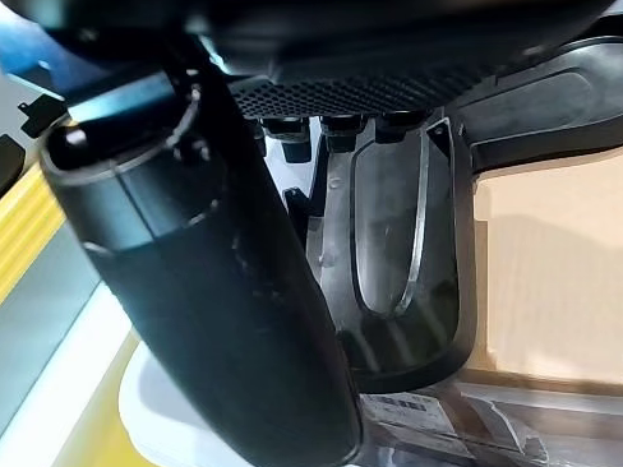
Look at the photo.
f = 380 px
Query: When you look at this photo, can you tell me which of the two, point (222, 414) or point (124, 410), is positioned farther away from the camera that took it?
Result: Point (124, 410).
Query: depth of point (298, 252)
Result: About 6.9 centimeters.
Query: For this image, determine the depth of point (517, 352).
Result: About 21.4 centimeters.
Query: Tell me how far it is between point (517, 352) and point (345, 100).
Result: About 19.8 centimeters.
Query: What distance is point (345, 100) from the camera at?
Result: About 7.7 centimeters.
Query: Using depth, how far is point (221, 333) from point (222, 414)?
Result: About 2.0 centimeters.
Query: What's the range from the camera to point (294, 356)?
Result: About 6.7 centimeters.
